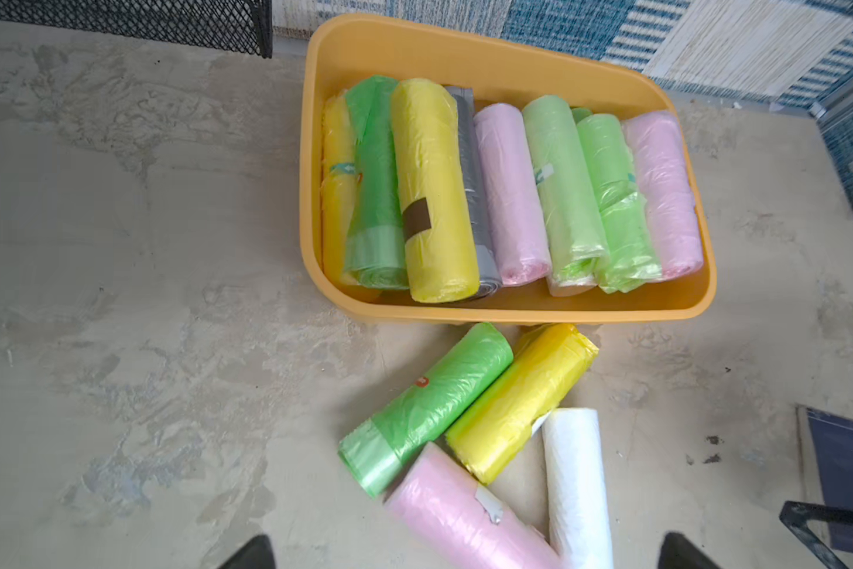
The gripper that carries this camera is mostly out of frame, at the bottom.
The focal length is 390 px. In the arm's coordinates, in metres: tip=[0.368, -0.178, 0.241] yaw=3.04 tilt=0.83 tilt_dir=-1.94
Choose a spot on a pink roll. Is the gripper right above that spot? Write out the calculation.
Pink roll: pixel (438, 501)
Spot straight below the gripper: (393, 497)
Error right in the picture ~ 0.028 m
Error up in the picture ~ -0.002 m
Picture right, in the arm's axes = (cos(yaw), sin(yaw)) = (cos(3.04), sin(3.04)) = (-0.995, 0.101)
Picture up, in the arm's axes = (-sin(yaw), cos(yaw)) = (-0.101, -0.995)
Move = error right * picture right + error up * picture up = 0.028 * (-0.995, 0.101) + (-0.002) * (-0.101, -0.995) = (-0.028, 0.005) m
Goal = tip + move = (0.368, -0.178) + (-0.028, 0.005) = (0.340, -0.173) m
Distance to move = sqrt((-0.028)**2 + 0.005**2) = 0.028 m
Lined up (within 0.02 m)? 0.028 >= 0.02, so no
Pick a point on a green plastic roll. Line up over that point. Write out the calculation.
Green plastic roll: pixel (384, 443)
Spot straight below the gripper: (393, 497)
Error right in the picture ~ -0.008 m
Error up in the picture ~ 0.033 m
Picture right, in the arm's axes = (cos(yaw), sin(yaw)) = (cos(3.04), sin(3.04)) = (-0.995, 0.101)
Picture up, in the arm's axes = (-sin(yaw), cos(yaw)) = (-0.101, -0.995)
Move = error right * picture right + error up * picture up = -0.008 * (-0.995, 0.101) + 0.033 * (-0.101, -0.995) = (0.005, -0.034) m
Goal = tip + move = (0.368, -0.178) + (0.005, -0.034) = (0.373, -0.212) m
Distance to move = sqrt(0.005**2 + (-0.034)**2) = 0.034 m
Lined up to begin with (within 0.02 m)? 0.034 >= 0.02, so no
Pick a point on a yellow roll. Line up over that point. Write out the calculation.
Yellow roll: pixel (485, 438)
Spot straight below the gripper: (393, 497)
Error right in the picture ~ 0.064 m
Error up in the picture ~ 0.037 m
Picture right, in the arm's axes = (cos(yaw), sin(yaw)) = (cos(3.04), sin(3.04)) = (-0.995, 0.101)
Picture up, in the arm's axes = (-sin(yaw), cos(yaw)) = (-0.101, -0.995)
Move = error right * picture right + error up * picture up = 0.064 * (-0.995, 0.101) + 0.037 * (-0.101, -0.995) = (-0.067, -0.030) m
Goal = tip + move = (0.368, -0.178) + (-0.067, -0.030) = (0.301, -0.208) m
Distance to move = sqrt((-0.067)**2 + (-0.030)**2) = 0.073 m
Lined up to begin with (within 0.02 m)? 0.073 >= 0.02, so no
